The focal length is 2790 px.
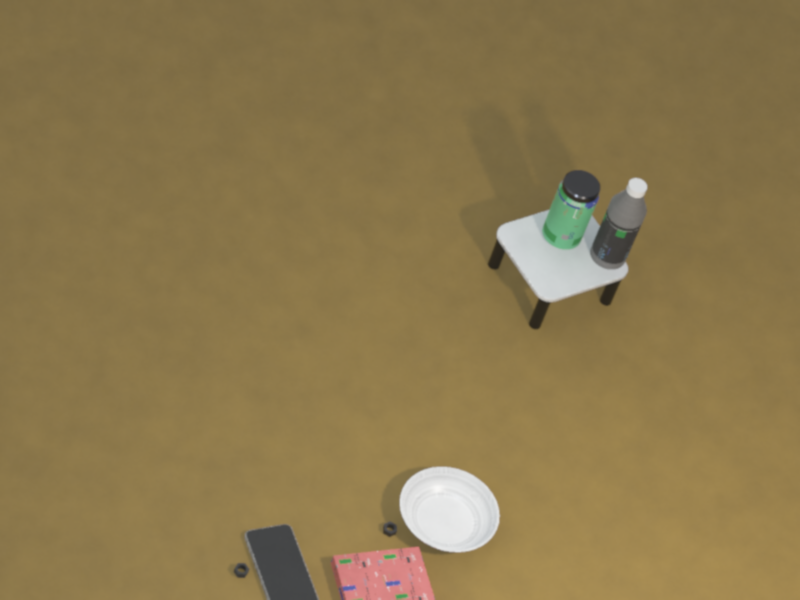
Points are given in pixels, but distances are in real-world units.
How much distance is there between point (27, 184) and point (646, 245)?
1.031 m

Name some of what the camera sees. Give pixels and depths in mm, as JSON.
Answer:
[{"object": "jar", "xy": [571, 209], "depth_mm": 4423}]

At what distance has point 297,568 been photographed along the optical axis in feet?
13.456

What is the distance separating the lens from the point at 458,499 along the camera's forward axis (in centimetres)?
424.6

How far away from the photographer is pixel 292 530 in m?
4.142

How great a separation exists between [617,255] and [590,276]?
0.055 m

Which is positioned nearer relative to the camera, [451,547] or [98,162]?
[451,547]

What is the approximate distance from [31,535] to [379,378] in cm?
63.4

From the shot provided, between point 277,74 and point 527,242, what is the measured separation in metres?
0.553

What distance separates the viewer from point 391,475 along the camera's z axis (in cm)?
425.4

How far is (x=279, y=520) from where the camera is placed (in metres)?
4.158

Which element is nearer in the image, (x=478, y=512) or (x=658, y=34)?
(x=478, y=512)

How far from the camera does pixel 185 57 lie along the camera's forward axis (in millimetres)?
4705

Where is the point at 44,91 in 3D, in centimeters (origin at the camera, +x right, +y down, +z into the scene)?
(-58.4, -34.2, 458.8)

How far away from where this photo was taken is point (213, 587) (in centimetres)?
405.9

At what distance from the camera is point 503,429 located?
4357 mm

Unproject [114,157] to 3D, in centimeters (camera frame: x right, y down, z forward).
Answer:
(-46.3, -23.1, 453.2)

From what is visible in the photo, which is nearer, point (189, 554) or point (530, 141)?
point (189, 554)
